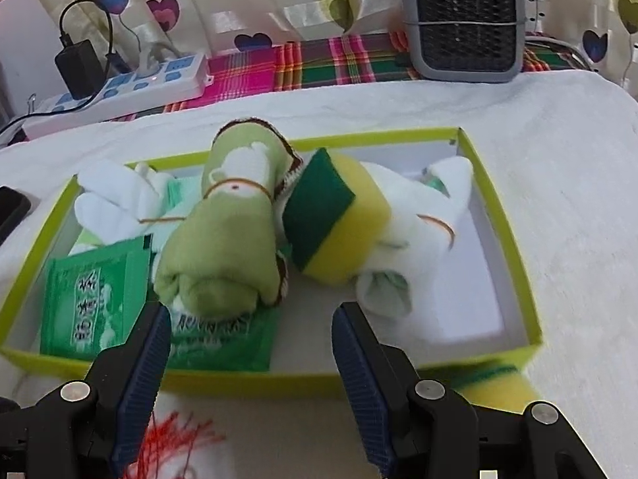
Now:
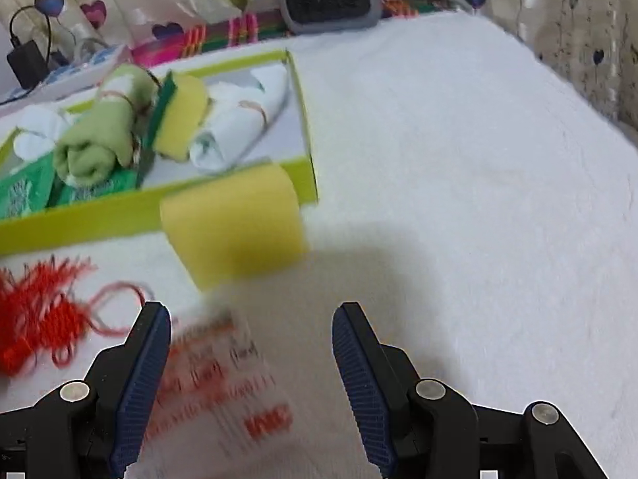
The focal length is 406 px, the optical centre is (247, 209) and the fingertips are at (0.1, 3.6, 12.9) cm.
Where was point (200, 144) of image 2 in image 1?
[374, 275]
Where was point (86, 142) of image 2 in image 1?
[213, 275]
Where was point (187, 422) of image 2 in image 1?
out of view
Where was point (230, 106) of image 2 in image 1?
[409, 217]
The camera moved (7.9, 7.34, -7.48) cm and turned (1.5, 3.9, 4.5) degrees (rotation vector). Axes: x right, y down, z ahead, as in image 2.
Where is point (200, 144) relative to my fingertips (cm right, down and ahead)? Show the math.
In image 1: (374, 275)
Lens distortion: small
Without the rotation = (374, 275) rotated by (-1.5, -3.9, -4.5) degrees = (350, 276)
Parallax in x = 350 - 200 = 150 px
Pixels from centre = 350 - 247 = 103 px
Depth = (focal length * move right - pixels from centre * move ahead) / parallax = (406 * 7.9 - 103 * (-7.48)) / 150 = (3207.4 - (-770.44)) / 150 = 3977.84 / 150 = 26.5 cm
Right of the camera = (x - centre x) * depth / focal length = (200 - 247) * 26.5 / 406 = -3.1 cm
Down from the camera = (y - centre y) * depth / focal length = (144 - 209) * 26.5 / 406 = -4.2 cm
From the fingertips = (right, down, depth) - fingertips = (-3.1, -4.2, 26.5) - (0.1, 3.6, 12.9) = (-3.2, -7.8, 13.6) cm
Is that point where the fingertips would close? no
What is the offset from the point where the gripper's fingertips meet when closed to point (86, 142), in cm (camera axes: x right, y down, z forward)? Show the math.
In image 1: (213, 275)
Lens distortion: small
Without the rotation = (213, 275) rotated by (-1.5, -3.9, -4.5) degrees = (191, 290)
Parallax in y = 290 - 142 = 148 px
Pixels from centre = 290 - 209 = 81 px
Depth = (focal length * move down - pixels from centre * move ahead) / parallax = (406 * 7.34 - 81 * (-7.48)) / 148 = (2980.04 - (-605.88)) / 148 = 3585.92 / 148 = 24.2 cm
Right of the camera ~ -10.4 cm
Down from the camera ~ -4.3 cm
From the fingertips = (right, down, depth) - fingertips = (-10.4, -4.3, 24.2) - (0.1, 3.6, 12.9) = (-10.5, -7.9, 11.3) cm
Is that point where the fingertips would close? no
